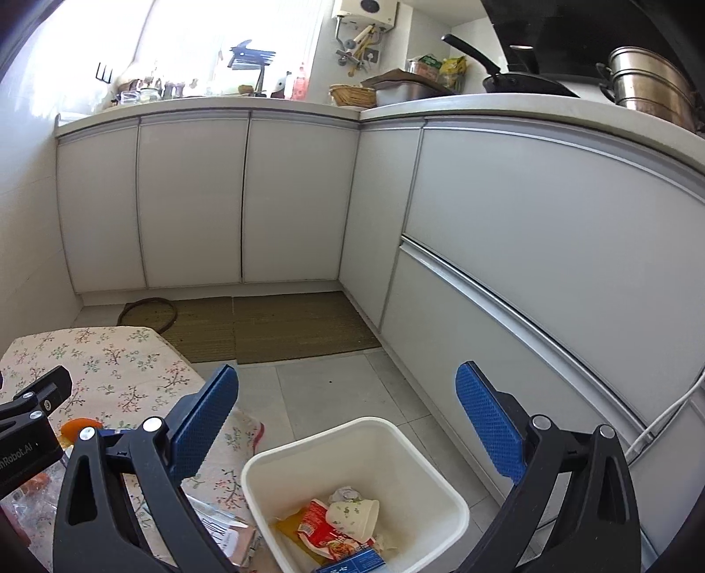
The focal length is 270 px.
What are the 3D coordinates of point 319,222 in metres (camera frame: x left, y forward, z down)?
(0.105, 1.008, -0.261)

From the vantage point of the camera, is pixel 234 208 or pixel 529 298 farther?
pixel 234 208

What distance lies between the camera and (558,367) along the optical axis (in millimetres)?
311

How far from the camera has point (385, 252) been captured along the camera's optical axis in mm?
792

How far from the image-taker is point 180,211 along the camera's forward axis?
0.785 meters

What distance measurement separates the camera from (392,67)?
3.538ft

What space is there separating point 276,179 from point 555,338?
0.911 metres

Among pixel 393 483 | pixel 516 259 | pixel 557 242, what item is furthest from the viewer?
pixel 516 259

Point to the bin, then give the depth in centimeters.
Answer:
(352, 475), 40.2 centimeters

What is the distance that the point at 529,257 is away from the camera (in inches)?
14.35

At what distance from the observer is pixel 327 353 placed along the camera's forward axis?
86.1 cm

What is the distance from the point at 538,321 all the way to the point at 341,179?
2.706 ft

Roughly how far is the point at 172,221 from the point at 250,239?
0.991ft

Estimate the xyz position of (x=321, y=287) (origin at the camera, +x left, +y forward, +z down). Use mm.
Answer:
(112, 1177, -18)

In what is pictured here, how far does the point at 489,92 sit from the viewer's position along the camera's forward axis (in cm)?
54.8

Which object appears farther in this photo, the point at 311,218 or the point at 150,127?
the point at 311,218

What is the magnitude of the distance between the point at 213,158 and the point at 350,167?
0.496m

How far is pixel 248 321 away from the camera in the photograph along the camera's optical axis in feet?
3.076
